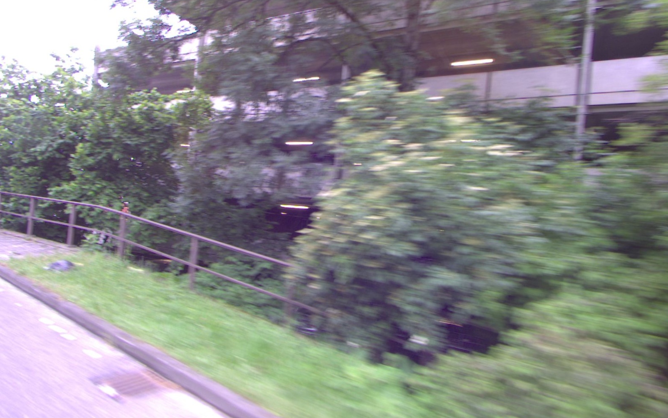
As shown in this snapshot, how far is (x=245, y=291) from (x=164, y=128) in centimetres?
596

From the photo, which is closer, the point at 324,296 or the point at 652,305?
the point at 652,305

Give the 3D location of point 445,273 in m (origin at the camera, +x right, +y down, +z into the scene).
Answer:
(1.23, 0.68, 4.54)

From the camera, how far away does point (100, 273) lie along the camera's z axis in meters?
7.25

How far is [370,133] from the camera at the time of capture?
20.2 ft

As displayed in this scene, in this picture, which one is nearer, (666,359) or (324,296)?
(666,359)

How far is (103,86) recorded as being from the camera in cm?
878

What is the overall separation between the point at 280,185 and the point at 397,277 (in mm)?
4322

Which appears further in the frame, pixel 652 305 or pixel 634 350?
pixel 652 305

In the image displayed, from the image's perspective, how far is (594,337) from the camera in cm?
367

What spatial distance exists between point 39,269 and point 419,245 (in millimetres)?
6337

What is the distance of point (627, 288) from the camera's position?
4.10m

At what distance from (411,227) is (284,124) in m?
4.29

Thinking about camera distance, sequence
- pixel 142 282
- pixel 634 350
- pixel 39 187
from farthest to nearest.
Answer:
1. pixel 39 187
2. pixel 142 282
3. pixel 634 350

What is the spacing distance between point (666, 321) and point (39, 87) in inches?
596

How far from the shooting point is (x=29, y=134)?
39.5 feet

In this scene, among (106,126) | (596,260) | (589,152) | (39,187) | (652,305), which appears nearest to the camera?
(652,305)

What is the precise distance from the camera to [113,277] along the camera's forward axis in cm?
707

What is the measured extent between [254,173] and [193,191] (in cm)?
261

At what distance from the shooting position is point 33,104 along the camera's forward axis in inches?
475

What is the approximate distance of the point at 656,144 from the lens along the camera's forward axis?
472 cm

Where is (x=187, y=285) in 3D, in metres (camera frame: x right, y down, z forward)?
(-2.58, 1.30, 7.32)

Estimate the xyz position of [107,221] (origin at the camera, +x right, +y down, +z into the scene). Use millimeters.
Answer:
(-6005, 331, 11155)
